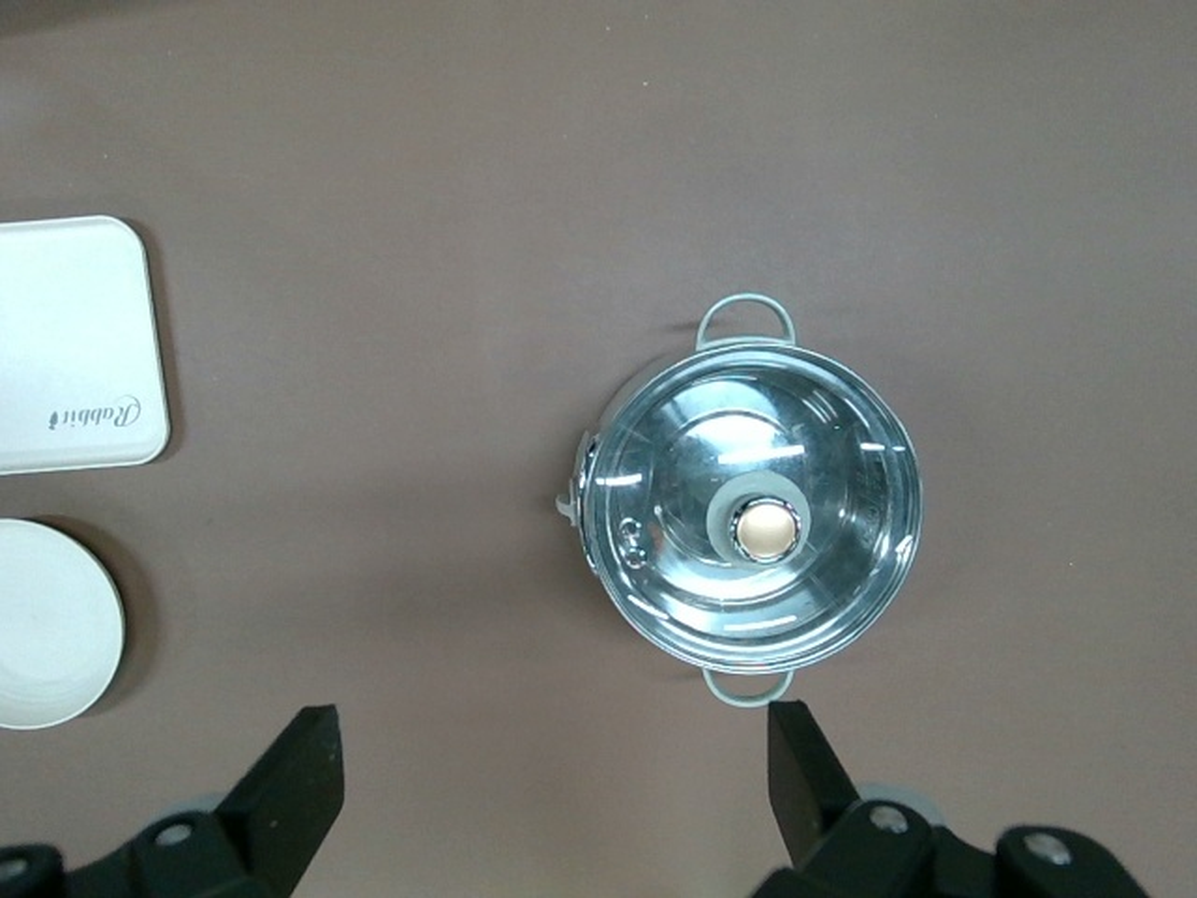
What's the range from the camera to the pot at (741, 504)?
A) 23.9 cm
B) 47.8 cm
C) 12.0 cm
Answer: B
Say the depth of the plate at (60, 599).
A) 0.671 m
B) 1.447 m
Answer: A
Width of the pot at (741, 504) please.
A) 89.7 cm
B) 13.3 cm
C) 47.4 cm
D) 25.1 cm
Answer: D
